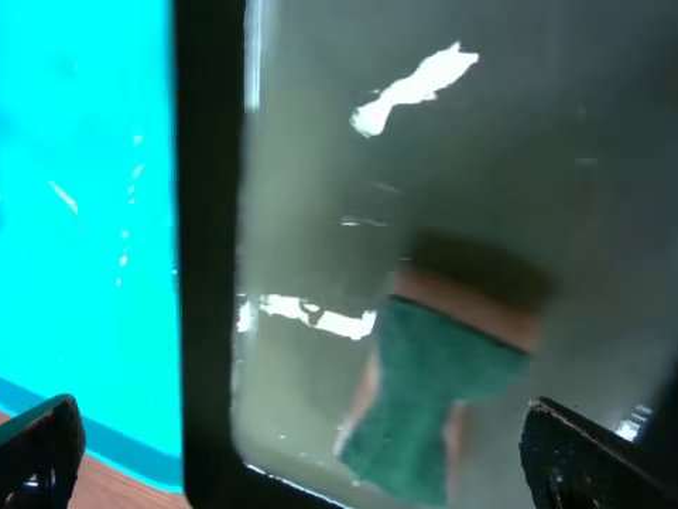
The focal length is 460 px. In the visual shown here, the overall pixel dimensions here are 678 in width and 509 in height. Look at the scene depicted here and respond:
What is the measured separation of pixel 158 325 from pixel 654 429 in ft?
0.740

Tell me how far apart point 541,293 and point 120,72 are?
0.193m

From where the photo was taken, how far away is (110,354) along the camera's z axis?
0.887ft

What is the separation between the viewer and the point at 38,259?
0.843 ft

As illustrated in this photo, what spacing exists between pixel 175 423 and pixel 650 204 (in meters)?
0.263

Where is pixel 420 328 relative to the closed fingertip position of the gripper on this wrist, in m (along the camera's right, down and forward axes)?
(0.038, -0.007, 0.076)

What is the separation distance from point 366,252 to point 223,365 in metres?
0.098

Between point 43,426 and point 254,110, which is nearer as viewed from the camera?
point 43,426

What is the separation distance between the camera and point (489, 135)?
157mm

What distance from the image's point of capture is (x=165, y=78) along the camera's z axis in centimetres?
18.5

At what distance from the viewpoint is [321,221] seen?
189 millimetres

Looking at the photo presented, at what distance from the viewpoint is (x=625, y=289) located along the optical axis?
0.164 meters

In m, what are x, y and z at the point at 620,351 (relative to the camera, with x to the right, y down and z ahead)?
(0.101, 0.035, 0.173)

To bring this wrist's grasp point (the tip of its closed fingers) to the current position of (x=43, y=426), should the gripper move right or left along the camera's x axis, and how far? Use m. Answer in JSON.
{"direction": "left", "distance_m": 0.044}

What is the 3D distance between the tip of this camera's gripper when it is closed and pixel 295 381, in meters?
0.139

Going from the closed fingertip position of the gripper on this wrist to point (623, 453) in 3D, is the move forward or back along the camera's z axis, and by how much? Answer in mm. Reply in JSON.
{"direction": "back", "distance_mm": 22}

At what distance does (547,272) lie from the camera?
6.69 inches

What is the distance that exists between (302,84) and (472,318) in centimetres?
11.1

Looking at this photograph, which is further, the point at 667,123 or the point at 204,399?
the point at 204,399

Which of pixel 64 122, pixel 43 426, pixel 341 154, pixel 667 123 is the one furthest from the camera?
pixel 64 122

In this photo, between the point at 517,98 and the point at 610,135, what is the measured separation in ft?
0.098

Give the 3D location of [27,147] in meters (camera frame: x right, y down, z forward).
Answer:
(-0.163, -0.056, 0.225)

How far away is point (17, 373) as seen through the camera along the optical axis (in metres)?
0.317

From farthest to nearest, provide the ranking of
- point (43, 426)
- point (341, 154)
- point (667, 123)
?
point (341, 154)
point (667, 123)
point (43, 426)

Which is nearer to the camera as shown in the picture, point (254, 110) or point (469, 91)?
point (469, 91)

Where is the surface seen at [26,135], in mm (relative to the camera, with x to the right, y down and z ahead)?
(-162, -62, 222)

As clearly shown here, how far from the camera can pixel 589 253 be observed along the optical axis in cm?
16.3
